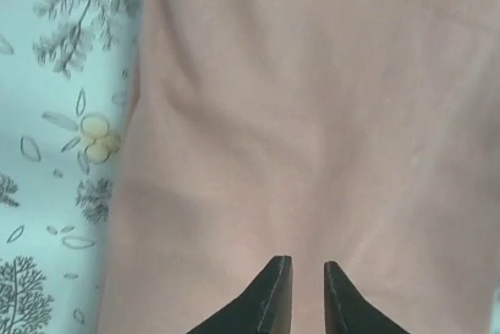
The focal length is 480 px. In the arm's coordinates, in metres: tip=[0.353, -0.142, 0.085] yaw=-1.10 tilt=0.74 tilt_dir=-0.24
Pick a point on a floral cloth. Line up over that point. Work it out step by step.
Floral cloth: pixel (33, 14)
Where the gripper would land: (221, 205)
Offset right in the image ~ -0.059 m
Offset up in the image ~ 0.075 m
Image right, in the arm's axes = (cos(yaw), sin(yaw)) = (cos(-1.10), sin(-1.10)) = (0.454, -0.891)
Image up, in the arm's axes = (-sin(yaw), cos(yaw)) = (0.891, 0.454)
Move = offset right * image right + offset up * image up = -0.059 * (0.454, -0.891) + 0.075 * (0.891, 0.454) = (0.040, 0.087) m
Target = tip + move = (0.353, -0.142) + (0.040, 0.087) = (0.393, -0.055) m
Distance to move = sqrt(0.040**2 + 0.087**2) = 0.096 m
Already lined up (within 0.02 m)? 0.096 >= 0.02, so no
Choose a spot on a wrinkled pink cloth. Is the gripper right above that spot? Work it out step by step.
Wrinkled pink cloth: pixel (351, 72)
Where the gripper would land: (221, 205)
Offset right in the image ~ 0.064 m
Offset up in the image ~ 0.054 m
Image right, in the arm's axes = (cos(yaw), sin(yaw)) = (cos(-1.10), sin(-1.10)) = (0.454, -0.891)
Image up, in the arm's axes = (-sin(yaw), cos(yaw)) = (0.891, 0.454)
Move = offset right * image right + offset up * image up = 0.064 * (0.454, -0.891) + 0.054 * (0.891, 0.454) = (0.077, -0.033) m
Target = tip + move = (0.353, -0.142) + (0.077, -0.033) = (0.430, -0.175) m
Distance to move = sqrt(0.077**2 + (-0.033)**2) = 0.084 m
Lined up (within 0.02 m)? 0.084 >= 0.02, so no
